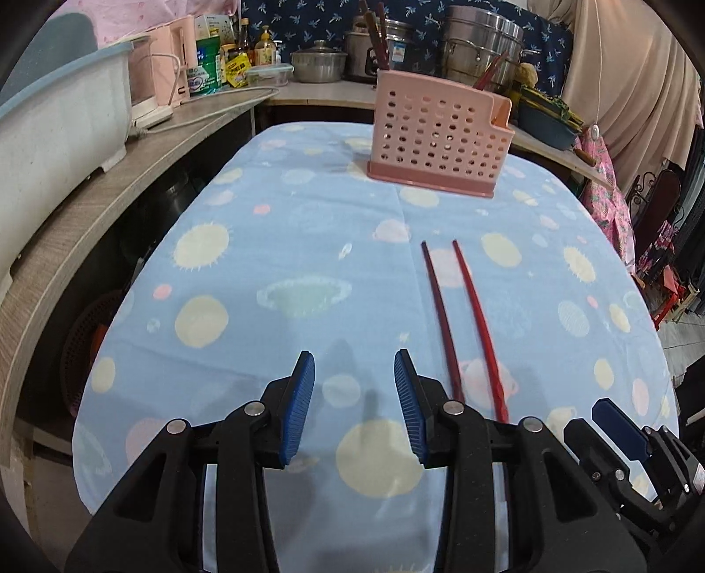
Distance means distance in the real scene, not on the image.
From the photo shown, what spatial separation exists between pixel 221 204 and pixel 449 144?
0.281m

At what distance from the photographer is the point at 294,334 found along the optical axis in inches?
7.33

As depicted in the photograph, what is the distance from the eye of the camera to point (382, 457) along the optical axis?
0.137 metres

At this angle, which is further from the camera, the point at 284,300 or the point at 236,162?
the point at 236,162

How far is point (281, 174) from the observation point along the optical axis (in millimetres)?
326

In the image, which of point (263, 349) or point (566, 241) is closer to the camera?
point (263, 349)

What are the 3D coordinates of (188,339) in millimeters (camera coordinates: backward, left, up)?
(-174, 123, -40)

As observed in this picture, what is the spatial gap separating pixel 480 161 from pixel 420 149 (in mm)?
84

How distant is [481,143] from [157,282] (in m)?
0.390

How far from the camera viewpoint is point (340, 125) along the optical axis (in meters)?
0.481

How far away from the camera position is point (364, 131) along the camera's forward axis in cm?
46.1

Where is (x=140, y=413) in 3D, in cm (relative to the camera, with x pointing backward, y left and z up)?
(-13.0, 15.0, -9.0)

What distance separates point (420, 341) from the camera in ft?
0.623

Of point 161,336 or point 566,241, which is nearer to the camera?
point 161,336

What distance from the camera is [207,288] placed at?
20.5 cm

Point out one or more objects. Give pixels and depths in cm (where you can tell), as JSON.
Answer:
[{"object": "blue dotted tablecloth", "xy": [287, 247], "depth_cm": 24.1}, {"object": "wooden counter", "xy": [88, 203]}, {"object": "pink appliance", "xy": [163, 84]}, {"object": "blue basin", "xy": [547, 119], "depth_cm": 52.8}, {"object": "pink perforated utensil holder", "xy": [439, 132], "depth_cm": 27.3}]

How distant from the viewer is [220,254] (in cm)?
22.9

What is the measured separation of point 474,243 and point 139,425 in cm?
34.0
